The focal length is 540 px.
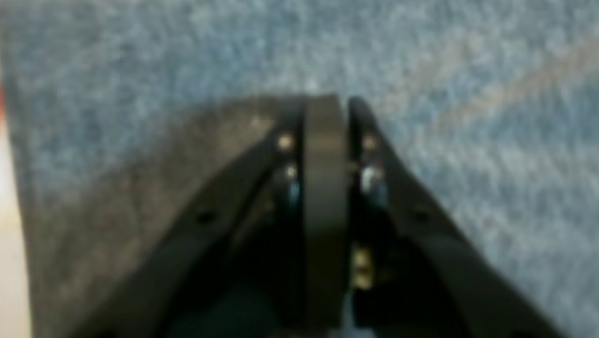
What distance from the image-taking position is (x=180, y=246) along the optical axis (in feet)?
0.266

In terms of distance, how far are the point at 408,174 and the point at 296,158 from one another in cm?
2.1

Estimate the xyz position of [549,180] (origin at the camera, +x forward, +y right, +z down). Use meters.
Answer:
(0.110, 0.052, 0.002)

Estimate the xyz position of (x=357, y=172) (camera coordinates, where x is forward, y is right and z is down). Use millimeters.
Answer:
(98, 11, 1)

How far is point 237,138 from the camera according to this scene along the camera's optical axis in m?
0.120

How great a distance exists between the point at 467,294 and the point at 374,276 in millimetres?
26

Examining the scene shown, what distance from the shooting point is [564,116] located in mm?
110

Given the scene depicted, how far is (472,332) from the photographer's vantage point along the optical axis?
6.4 centimetres

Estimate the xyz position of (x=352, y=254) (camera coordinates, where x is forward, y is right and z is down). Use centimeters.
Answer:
(9.9, 1.0, 1.6)

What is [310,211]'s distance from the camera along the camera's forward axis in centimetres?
9.6

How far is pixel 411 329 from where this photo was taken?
82mm

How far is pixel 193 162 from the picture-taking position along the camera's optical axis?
0.390 ft

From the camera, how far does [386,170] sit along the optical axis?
0.095 metres

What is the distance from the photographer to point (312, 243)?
3.79 inches
